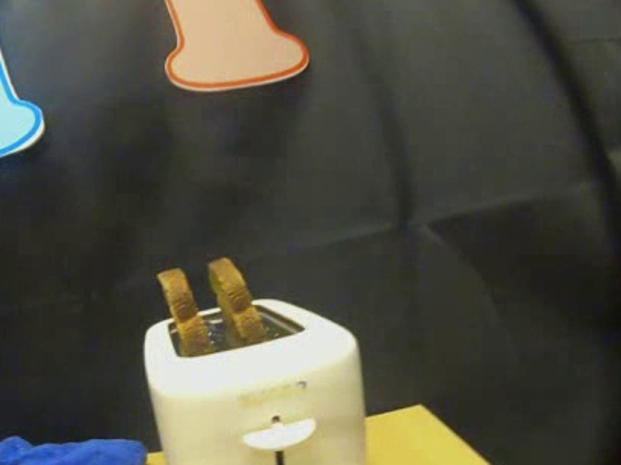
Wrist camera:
As far as I can tell, pixel <356, 95> is 0.518 meters from the camera.
The actual distance between pixel <32, 5> and pixel <109, 5> is close to 0.083 meters.
Seen from the camera, pixel <109, 5> lies at a depth of 0.447 meters.
Pixel <284, 92> has a depth from the camera of 0.497 meters.
